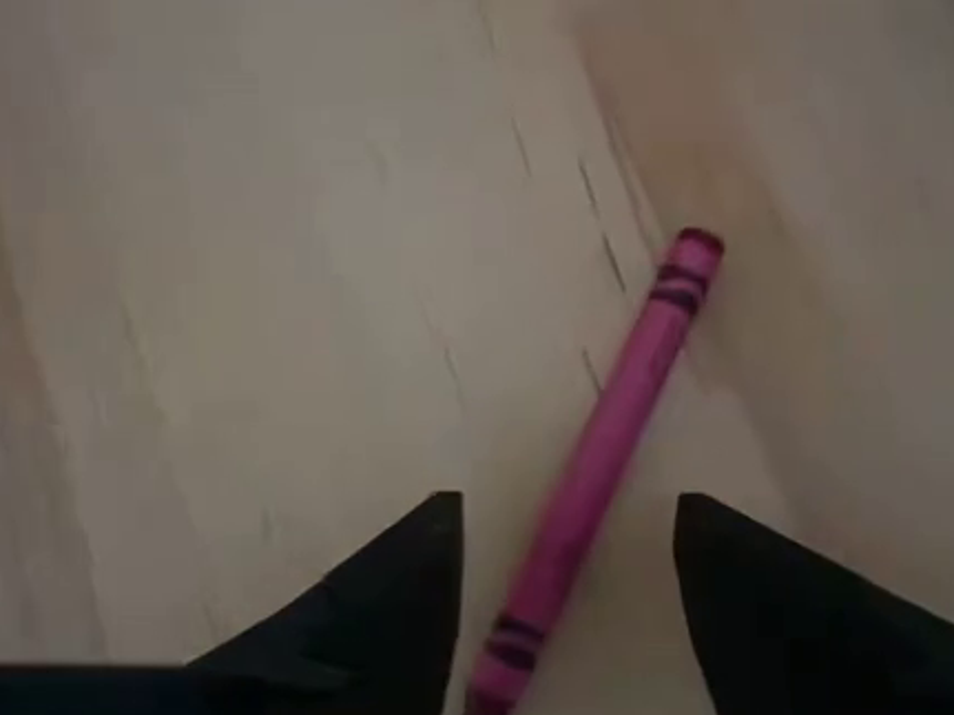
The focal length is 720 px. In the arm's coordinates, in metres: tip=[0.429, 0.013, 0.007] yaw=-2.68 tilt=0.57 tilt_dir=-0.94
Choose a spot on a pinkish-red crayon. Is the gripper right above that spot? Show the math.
Pinkish-red crayon: pixel (607, 441)
Spot straight below the gripper: (578, 530)
Error right in the picture ≈ 0.004 m
Error up in the picture ≈ 0.013 m
Picture right, in the arm's axes = (cos(yaw), sin(yaw)) = (cos(-2.68), sin(-2.68)) = (-0.895, -0.445)
Picture up, in the arm's axes = (-sin(yaw), cos(yaw)) = (0.445, -0.895)
Move = error right × picture right + error up × picture up = 0.004 × (-0.895, -0.445) + 0.013 × (0.445, -0.895) = (0.002, -0.013) m
Goal = tip + move = (0.429, 0.013) + (0.002, -0.013) = (0.431, 0.000) m
Length of the move = √(0.002² + (-0.013)²) = 0.013 m
Lined up (within 0.02 m)? 0.013 < 0.02, so yes
